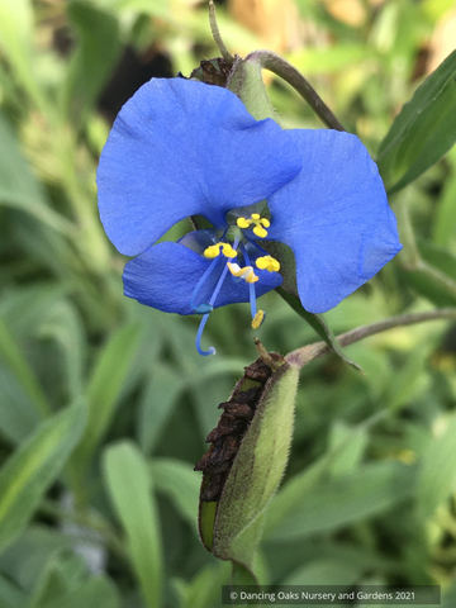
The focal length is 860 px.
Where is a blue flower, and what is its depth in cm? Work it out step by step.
Pixel: (237, 203)
Edges: (100, 167), (399, 246)
Span in the image = √((399 - 100)² + (246 - 167)²) = 309 px
True span ≈ 3.2 cm
Depth = focal length × true span / span in the image = 860 × 3.2 / 309 = 8.9 cm
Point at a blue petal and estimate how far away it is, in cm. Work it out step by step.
Pixel: (186, 160)
Edges: (100, 193), (278, 127)
Span in the image = √((278 - 100)² + (193 - 127)²) = 190 px
True span ≈ 1.9 cm
Depth = focal length × true span / span in the image = 860 × 1.9 / 190 = 8.6 cm
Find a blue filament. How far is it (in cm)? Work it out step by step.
Pixel: (210, 302)
Edges: (198, 351), (236, 240)
Span in the image = √((236 - 198)² + (351 - 240)²) = 117 px
True span ≈ 1.3 cm
Depth = focal length × true span / span in the image = 860 × 1.3 / 117 = 9.6 cm
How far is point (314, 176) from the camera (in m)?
0.088
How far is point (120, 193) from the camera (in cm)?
8.9
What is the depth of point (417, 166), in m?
0.110
